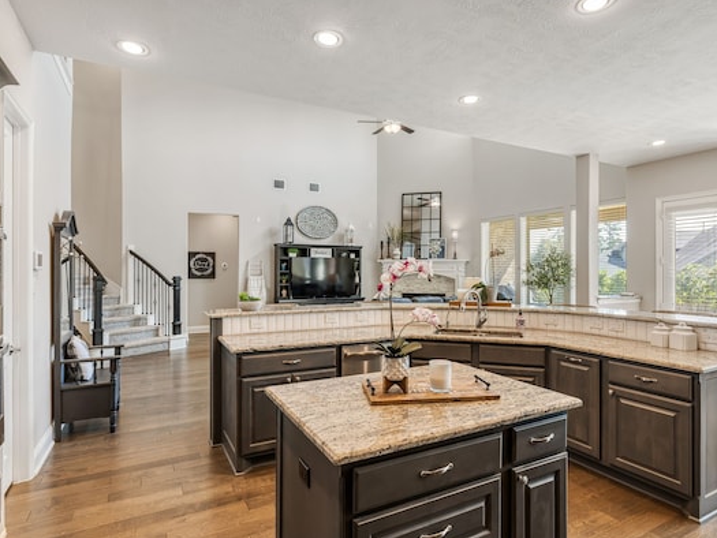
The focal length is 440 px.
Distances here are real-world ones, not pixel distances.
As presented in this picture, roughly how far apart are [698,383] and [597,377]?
560mm

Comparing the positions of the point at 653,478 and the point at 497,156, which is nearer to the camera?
the point at 653,478

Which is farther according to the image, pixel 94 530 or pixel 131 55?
pixel 131 55

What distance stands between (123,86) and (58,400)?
6.39m

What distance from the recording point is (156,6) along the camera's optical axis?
2.30 metres

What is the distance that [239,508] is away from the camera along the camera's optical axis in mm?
2497

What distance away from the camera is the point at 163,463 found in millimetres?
3087

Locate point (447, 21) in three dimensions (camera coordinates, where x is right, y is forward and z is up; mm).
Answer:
(484, 2384, 1346)

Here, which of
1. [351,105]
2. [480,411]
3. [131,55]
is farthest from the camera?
[351,105]

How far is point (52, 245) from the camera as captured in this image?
3.44 meters

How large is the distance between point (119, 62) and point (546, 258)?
575cm

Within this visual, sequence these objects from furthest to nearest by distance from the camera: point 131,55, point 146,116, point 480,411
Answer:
point 146,116 → point 131,55 → point 480,411

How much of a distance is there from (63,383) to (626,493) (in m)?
4.24

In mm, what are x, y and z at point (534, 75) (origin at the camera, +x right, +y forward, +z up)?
(1240, 3057, 1356)

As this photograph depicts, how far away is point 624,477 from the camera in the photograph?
106 inches

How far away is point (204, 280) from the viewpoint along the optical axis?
380 inches

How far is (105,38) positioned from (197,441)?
2.87 m

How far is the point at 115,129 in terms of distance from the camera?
788 centimetres

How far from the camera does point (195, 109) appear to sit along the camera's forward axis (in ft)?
28.0

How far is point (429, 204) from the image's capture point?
995 centimetres

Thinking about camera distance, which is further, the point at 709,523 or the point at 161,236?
the point at 161,236

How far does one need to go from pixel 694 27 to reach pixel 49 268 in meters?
4.47

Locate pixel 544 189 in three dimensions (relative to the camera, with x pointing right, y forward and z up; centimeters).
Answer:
(333, 773, 142)
